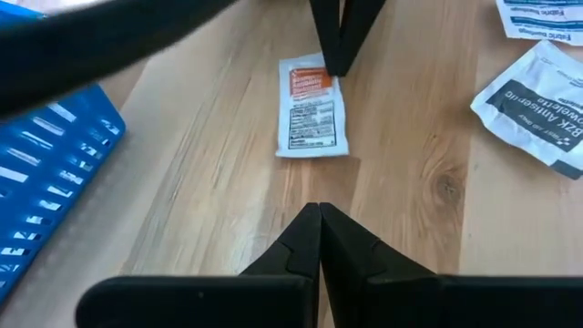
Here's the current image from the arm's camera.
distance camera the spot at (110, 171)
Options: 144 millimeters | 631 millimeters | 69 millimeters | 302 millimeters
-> 144 millimeters
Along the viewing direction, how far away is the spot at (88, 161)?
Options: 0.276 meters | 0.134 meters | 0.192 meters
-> 0.134 meters
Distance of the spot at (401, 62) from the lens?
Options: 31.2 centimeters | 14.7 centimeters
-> 14.7 centimeters
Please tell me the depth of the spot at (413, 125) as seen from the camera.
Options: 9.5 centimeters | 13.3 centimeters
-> 13.3 centimeters
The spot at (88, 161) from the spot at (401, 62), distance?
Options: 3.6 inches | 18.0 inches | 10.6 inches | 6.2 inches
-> 6.2 inches
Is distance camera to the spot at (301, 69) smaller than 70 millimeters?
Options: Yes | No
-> No
